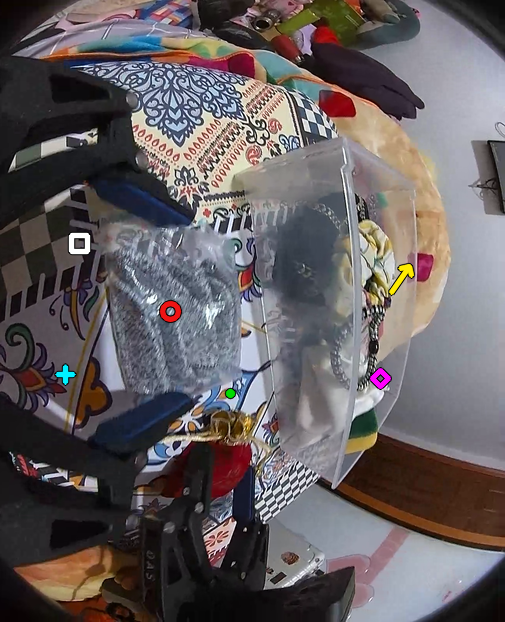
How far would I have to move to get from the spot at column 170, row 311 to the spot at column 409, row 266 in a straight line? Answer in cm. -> 23.1cm
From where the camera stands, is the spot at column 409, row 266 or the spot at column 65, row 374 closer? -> The spot at column 65, row 374
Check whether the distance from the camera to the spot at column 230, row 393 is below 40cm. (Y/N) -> Y
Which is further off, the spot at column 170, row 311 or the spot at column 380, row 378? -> The spot at column 380, row 378
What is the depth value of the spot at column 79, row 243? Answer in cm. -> 8.6cm
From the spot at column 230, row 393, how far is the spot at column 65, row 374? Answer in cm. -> 11.0cm
